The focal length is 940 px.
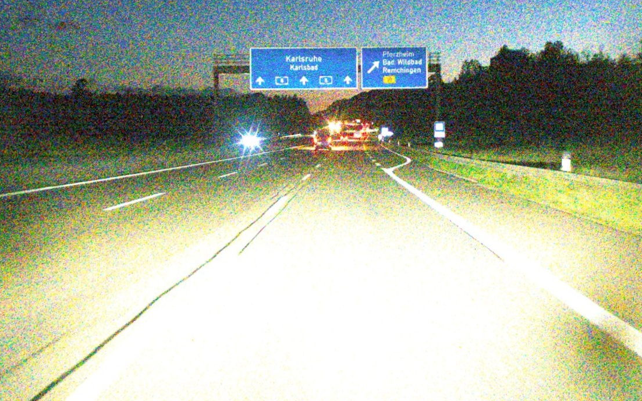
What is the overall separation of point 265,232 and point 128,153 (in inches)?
1191

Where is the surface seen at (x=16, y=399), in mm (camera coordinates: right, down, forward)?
(-1731, 1075, 5520)

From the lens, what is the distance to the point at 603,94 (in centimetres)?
5211

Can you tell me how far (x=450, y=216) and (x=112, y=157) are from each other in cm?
2553

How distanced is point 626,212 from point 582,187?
3287 millimetres

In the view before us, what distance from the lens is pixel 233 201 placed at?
2249cm

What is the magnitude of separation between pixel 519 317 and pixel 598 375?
198cm

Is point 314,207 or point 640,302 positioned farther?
point 314,207

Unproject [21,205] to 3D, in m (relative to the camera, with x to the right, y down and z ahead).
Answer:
(-6.49, 0.08, 20.77)

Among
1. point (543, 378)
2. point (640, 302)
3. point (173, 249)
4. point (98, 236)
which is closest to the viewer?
point (543, 378)

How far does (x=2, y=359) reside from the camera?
6489mm

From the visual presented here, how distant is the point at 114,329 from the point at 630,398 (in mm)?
3910

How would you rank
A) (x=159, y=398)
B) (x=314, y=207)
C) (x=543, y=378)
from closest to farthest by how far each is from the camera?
(x=159, y=398)
(x=543, y=378)
(x=314, y=207)

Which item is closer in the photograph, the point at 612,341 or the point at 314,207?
the point at 612,341

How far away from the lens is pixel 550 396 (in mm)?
5669

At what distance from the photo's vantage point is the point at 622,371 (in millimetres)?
6283

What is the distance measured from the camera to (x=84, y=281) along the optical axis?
986cm

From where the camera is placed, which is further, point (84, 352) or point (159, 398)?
point (84, 352)

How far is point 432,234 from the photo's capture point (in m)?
15.0

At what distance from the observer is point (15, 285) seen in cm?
960

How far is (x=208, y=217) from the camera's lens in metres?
17.6

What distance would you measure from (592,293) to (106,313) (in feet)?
15.7

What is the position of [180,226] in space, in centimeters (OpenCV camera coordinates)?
(-237, 40, 1604)
